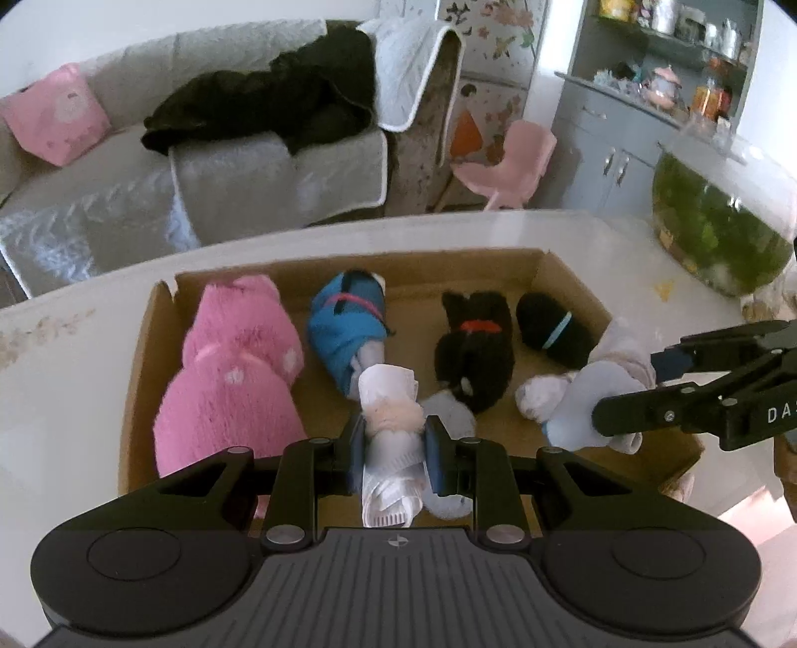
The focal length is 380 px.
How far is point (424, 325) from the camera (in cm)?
29.5
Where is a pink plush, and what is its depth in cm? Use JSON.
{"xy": [228, 397], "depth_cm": 15.1}
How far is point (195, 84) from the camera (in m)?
0.745
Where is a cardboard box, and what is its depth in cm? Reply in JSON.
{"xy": [416, 277], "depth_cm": 30.7}
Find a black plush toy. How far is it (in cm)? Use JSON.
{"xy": [474, 358], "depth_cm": 22.1}
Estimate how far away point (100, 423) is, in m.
0.199
